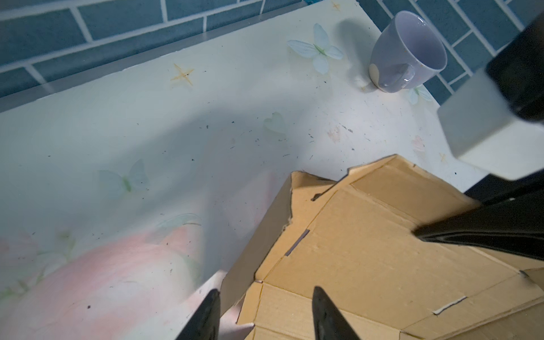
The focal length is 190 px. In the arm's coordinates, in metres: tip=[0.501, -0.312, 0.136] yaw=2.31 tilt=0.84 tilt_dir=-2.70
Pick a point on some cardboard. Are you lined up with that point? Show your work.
Cardboard: pixel (407, 288)
Spot straight below the gripper: (226, 274)
Error right in the picture ≈ 0.180 m
Error up in the picture ≈ -0.014 m
Picture right, in the arm's axes = (cos(yaw), sin(yaw)) = (cos(2.31), sin(2.31)) = (-0.674, 0.739)
Picture up, in the arm's axes = (-sin(yaw), cos(yaw)) = (-0.739, -0.674)
Move = error right × picture right + error up × picture up = 0.180 × (-0.674, 0.739) + (-0.014) × (-0.739, -0.674) = (-0.111, 0.142) m
Target = tip + move = (0.501, -0.312) + (-0.111, 0.142) = (0.390, -0.170) m
Length of the move = √((-0.111)² + 0.142²) = 0.180 m
Lined up (within 0.02 m)? 0.180 ≥ 0.02, so no
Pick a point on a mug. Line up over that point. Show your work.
Mug: pixel (408, 58)
Spot straight below the gripper: (226, 274)
Error right in the picture ≈ 0.256 m
Error up in the picture ≈ 0.291 m
Picture right, in the arm's axes = (cos(yaw), sin(yaw)) = (cos(2.31), sin(2.31)) = (-0.674, 0.739)
Picture up, in the arm's axes = (-sin(yaw), cos(yaw)) = (-0.739, -0.674)
Move = error right × picture right + error up × picture up = 0.256 × (-0.674, 0.739) + 0.291 × (-0.739, -0.674) = (-0.388, -0.007) m
Target = tip + move = (0.501, -0.312) + (-0.388, -0.007) = (0.113, -0.319) m
Length of the move = √((-0.388)² + (-0.007)²) = 0.388 m
Lined up to begin with (within 0.02 m)? 0.388 ≥ 0.02, so no
